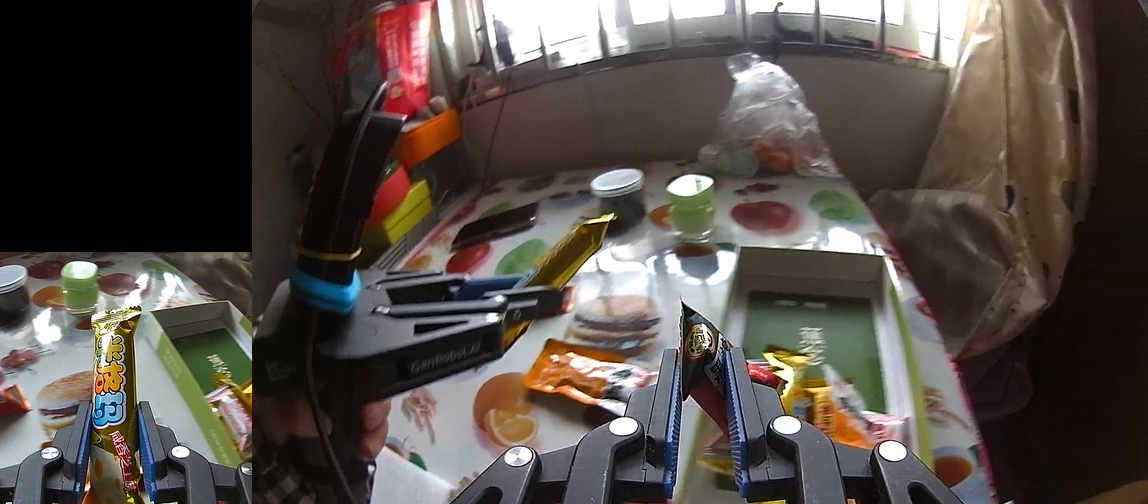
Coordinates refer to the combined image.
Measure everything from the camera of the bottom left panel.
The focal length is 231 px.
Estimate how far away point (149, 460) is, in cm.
7.6
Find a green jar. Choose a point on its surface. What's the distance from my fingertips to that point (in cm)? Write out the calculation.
Where the fingertips would meet: at (111, 410), depth ≈ 13.1 cm
Green jar: at (79, 288), depth ≈ 30.6 cm
Forward = object depth - fingertip depth = 30.6 - 13.1 = 17.5 cm
Right of the fingertips ≈ -4.4 cm
Down from the fingertips ≈ -12.0 cm
Distance = sqrt(forward^2 + right^2 + down^2) = sqrt(17.5^2 + (-4.4)^2 + (-12.0)^2) = 21.7 cm
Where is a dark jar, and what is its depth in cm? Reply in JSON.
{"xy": [7, 297], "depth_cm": 30.3}
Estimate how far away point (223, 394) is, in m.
0.210
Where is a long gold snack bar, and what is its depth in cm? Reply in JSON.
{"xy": [116, 383], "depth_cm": 11.4}
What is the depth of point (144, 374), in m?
0.268
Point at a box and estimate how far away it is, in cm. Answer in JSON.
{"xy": [218, 361], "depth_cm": 28.3}
